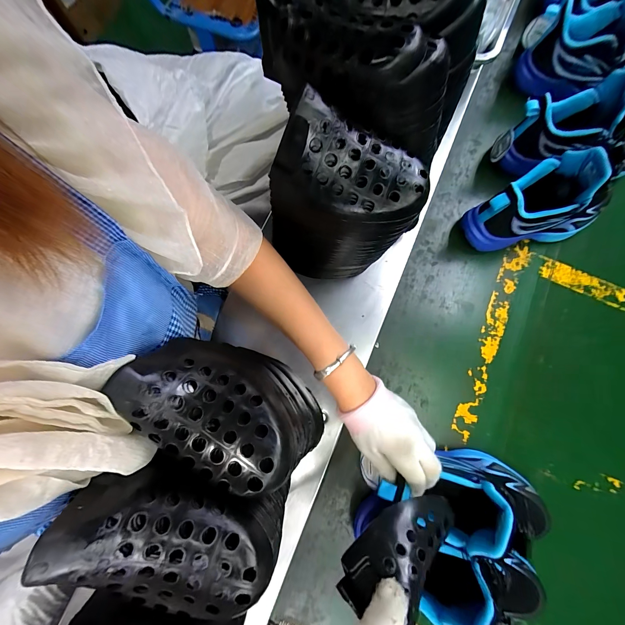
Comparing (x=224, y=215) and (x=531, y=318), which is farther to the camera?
(x=531, y=318)

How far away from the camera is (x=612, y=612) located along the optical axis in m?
0.393

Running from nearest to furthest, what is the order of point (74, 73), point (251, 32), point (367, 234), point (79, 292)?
1. point (74, 73)
2. point (79, 292)
3. point (367, 234)
4. point (251, 32)

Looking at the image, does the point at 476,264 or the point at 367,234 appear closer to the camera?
the point at 367,234

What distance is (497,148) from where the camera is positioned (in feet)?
1.551

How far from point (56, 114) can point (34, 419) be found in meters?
0.162

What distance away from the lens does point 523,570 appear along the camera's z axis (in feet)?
1.151

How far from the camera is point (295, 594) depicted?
38.2 cm

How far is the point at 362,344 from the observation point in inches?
17.16

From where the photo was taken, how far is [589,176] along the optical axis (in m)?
0.373

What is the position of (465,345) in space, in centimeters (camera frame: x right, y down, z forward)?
(24.5, 5.3, 44.9)

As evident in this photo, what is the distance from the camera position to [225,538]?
0.631ft

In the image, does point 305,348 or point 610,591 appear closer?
point 305,348

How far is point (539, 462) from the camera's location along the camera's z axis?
0.417 meters

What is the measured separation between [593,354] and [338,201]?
48.3 cm

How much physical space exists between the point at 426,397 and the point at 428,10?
44.6 cm

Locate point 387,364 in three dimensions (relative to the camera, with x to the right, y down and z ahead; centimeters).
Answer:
(11.8, 8.1, 44.4)

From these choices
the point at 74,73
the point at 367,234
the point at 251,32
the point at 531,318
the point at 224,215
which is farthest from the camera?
the point at 251,32

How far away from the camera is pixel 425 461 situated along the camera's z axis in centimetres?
29.4

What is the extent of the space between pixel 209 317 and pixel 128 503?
0.823 ft

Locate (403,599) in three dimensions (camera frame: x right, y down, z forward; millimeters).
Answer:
(68, 214, 211)

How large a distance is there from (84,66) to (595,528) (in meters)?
0.730

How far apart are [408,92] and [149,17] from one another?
42.57 inches
